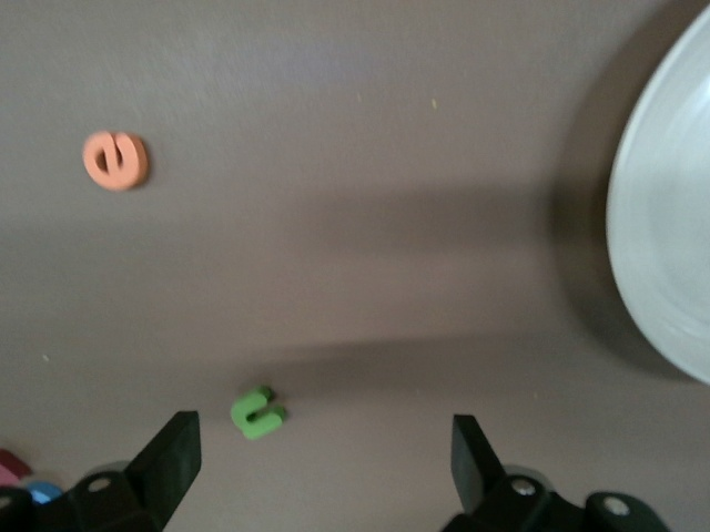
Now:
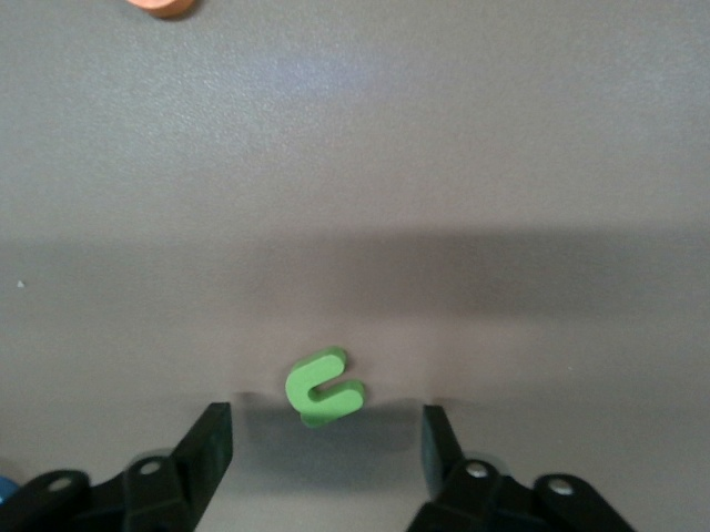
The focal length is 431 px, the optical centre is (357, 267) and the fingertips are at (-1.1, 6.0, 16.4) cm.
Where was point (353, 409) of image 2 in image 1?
[276, 426]
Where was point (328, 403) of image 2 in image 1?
[260, 423]
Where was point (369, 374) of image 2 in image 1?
[287, 401]
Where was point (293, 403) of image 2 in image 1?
[237, 425]
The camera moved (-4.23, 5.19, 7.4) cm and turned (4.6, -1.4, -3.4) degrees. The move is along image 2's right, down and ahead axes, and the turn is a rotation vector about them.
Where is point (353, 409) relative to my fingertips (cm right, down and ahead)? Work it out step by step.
Match in image 1: (276, 426)
Lens distortion: small
Corrected for the turn = (276, 426) rotated by (-4.6, 1.4, 3.4) degrees = (274, 461)
Disparity in x = 274 - 353 = -79 px
Pixels from centre = 274 - 357 = -83 px
Depth = (focal length * move right - pixels from centre * move ahead) / disparity = (431 * (-4.23) - (-83) * 7.4) / (-79) = (-1823.13 - (-614.2)) / (-79) = -1208.93 / (-79) = 15.3 cm
Right of the camera = (x - centre x) * depth / focal length = (353 - 357) * 15.3 / 431 = -0.1 cm
Down from the camera = (y - centre y) * depth / focal length = (409 - 267) * 15.3 / 431 = 5.0 cm
From the fingertips = (right, down, depth) - fingertips = (-0.1, 5.0, 15.3) - (-1.1, 6.0, 16.4) = (1.0, -1.0, -1.1) cm
Between the fingers? maybe
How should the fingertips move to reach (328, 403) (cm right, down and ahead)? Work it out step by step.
Match in image 1: (260, 423)
Lens distortion: small
Corrected for the turn = (260, 423) rotated by (-4.6, 1.4, 3.4) degrees = (258, 456)
Disparity in x = 258 - 328 = -70 px
Pixels from centre = 258 - 357 = -99 px
Depth = (focal length * move right - pixels from centre * move ahead) / disparity = (431 * (-4.23) - (-99) * 7.4) / (-70) = (-1823.13 - (-732.6)) / (-70) = -1090.53 / (-70) = 15.6 cm
Right of the camera = (x - centre x) * depth / focal length = (328 - 357) * 15.6 / 431 = -1.0 cm
Down from the camera = (y - centre y) * depth / focal length = (403 - 267) * 15.6 / 431 = 4.9 cm
From the fingertips = (right, down, depth) - fingertips = (-1.0, 4.9, 15.6) - (-1.1, 6.0, 16.4) = (0.1, -1.1, -0.8) cm
Between the fingers? maybe
